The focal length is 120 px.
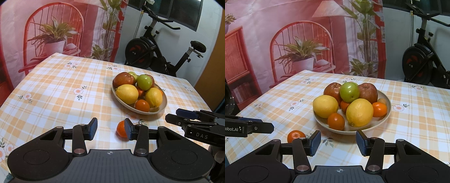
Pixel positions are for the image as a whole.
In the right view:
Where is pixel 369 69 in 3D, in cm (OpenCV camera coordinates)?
(26.9, -19.3, 98.2)

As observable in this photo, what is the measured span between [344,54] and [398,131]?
71.9 cm

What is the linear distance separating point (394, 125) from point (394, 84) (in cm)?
22.6

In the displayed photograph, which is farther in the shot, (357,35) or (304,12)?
(357,35)

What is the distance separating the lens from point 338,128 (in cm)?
23.6

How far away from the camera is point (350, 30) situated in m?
0.787

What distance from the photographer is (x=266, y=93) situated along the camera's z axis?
0.505 meters

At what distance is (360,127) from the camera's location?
0.250 metres

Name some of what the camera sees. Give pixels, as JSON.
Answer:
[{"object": "bowl", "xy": [377, 121]}]

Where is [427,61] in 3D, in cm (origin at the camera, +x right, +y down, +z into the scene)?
(89.0, -32.6, 94.2)

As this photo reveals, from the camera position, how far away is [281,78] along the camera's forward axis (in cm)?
71.3

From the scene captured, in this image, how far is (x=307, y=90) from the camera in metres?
0.459

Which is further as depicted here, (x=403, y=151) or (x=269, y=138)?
(x=269, y=138)

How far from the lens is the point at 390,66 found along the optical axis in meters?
1.425

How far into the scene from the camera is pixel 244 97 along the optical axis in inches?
24.08

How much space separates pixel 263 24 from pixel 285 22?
0.132m

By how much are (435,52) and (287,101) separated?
1.292 meters

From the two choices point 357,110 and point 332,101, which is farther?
point 332,101
